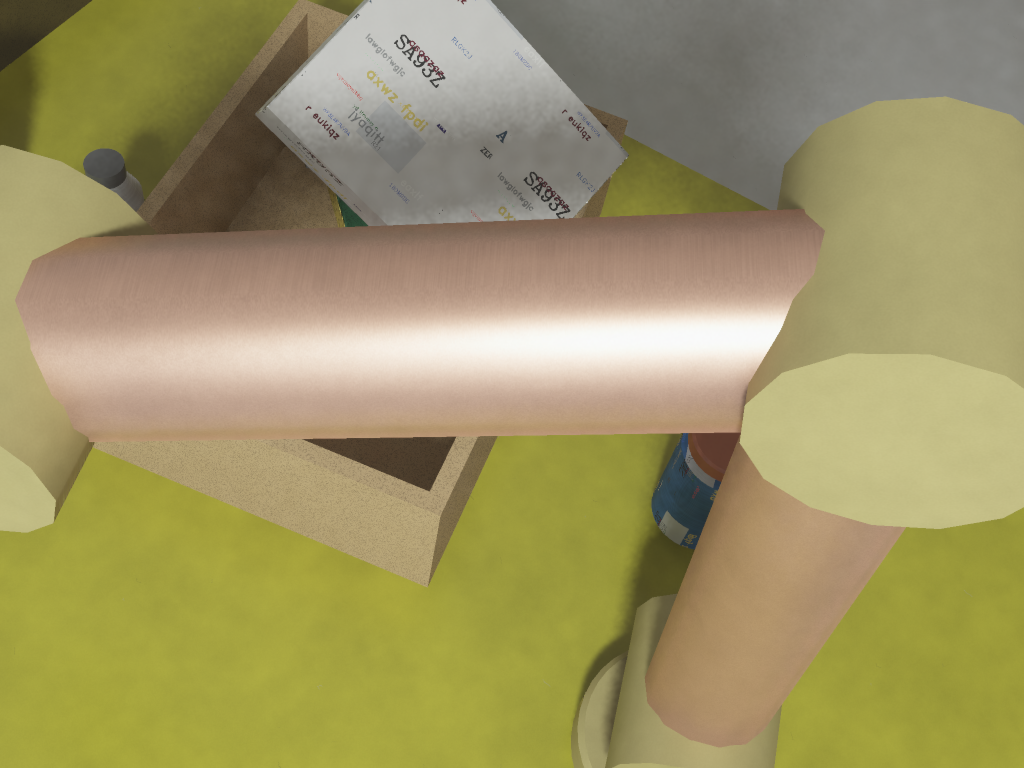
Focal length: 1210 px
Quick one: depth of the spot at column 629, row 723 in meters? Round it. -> 0.73 m
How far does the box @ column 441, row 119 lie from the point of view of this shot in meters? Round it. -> 0.87 m
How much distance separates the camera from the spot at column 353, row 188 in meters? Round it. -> 0.85 m
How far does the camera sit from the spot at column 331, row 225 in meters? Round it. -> 1.05 m
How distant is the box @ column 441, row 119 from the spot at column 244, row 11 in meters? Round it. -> 0.42 m
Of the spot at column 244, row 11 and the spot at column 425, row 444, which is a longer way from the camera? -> the spot at column 244, row 11
